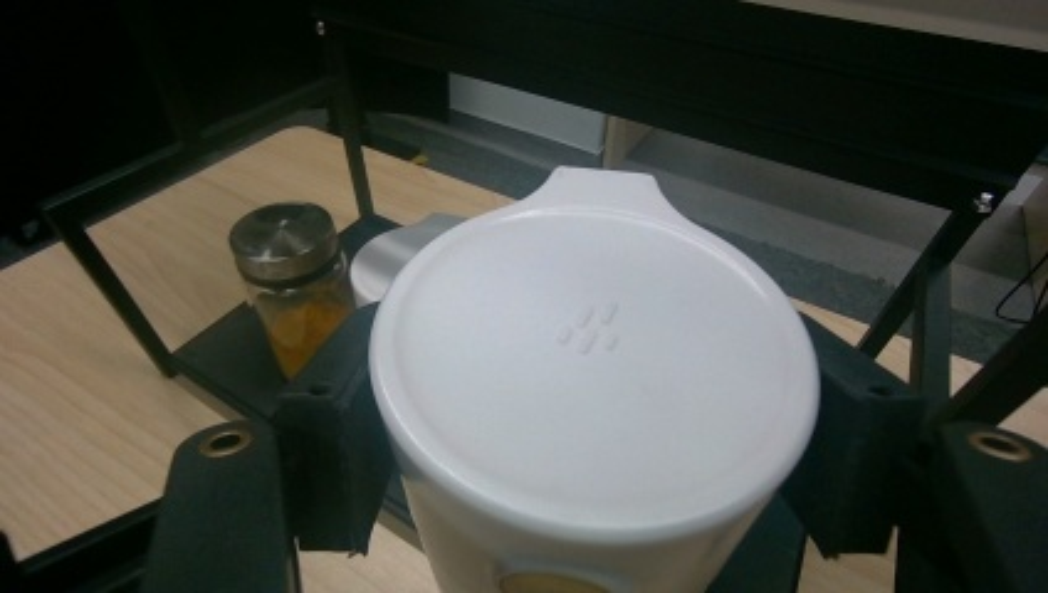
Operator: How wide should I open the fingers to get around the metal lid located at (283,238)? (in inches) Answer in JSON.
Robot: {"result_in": 2.1}
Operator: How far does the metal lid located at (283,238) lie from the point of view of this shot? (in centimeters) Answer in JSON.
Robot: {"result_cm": 30.6}
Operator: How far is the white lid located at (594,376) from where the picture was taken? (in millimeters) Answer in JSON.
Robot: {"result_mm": 68}
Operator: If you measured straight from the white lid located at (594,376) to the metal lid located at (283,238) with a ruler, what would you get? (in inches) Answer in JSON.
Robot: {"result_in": 11.1}
